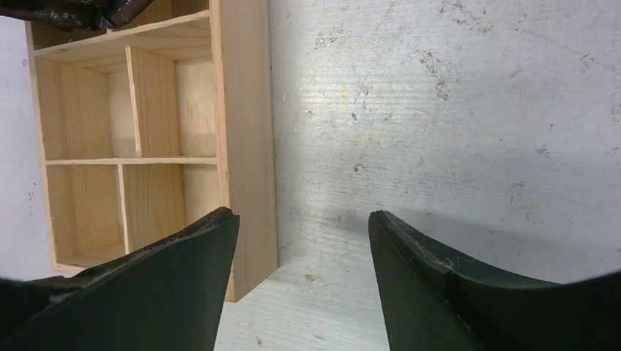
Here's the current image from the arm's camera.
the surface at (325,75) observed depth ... 19.8cm
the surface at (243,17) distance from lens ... 18.1cm
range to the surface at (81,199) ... 24.3cm
